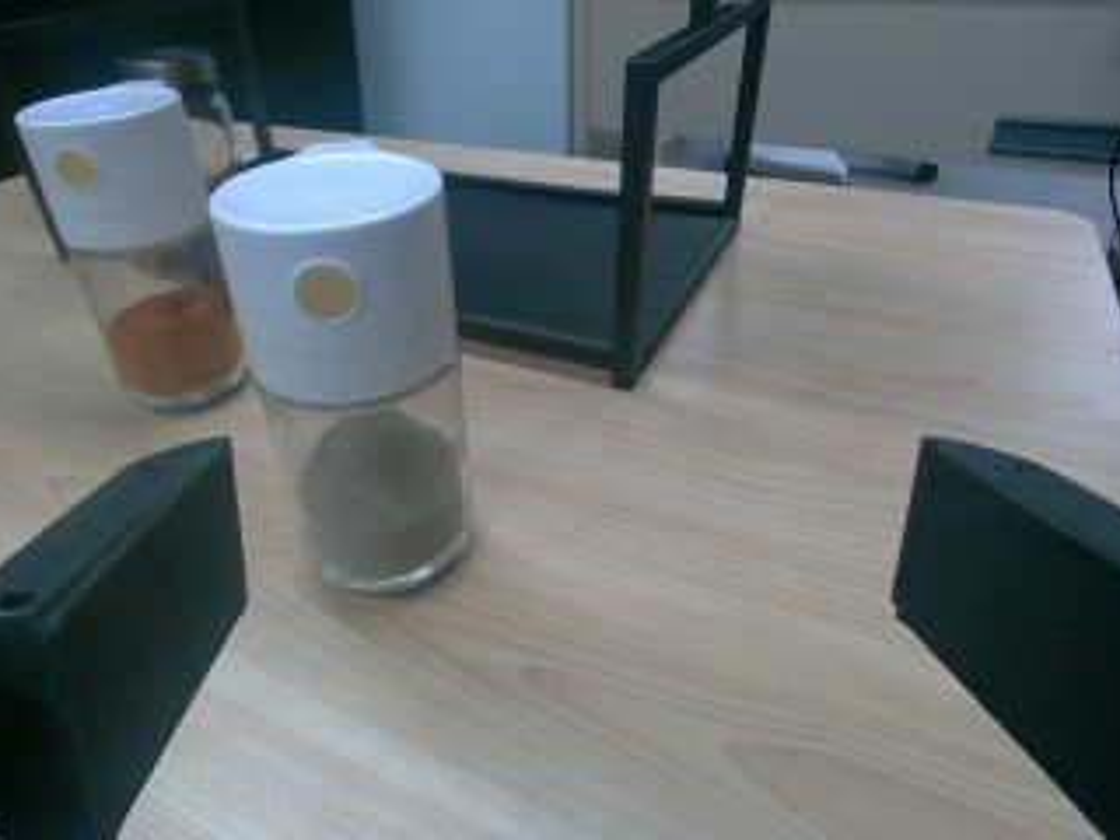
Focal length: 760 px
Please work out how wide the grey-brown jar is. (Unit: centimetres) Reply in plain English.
Approximately 5.8 cm.
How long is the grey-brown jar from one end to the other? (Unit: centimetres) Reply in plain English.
It's about 14.2 cm long.
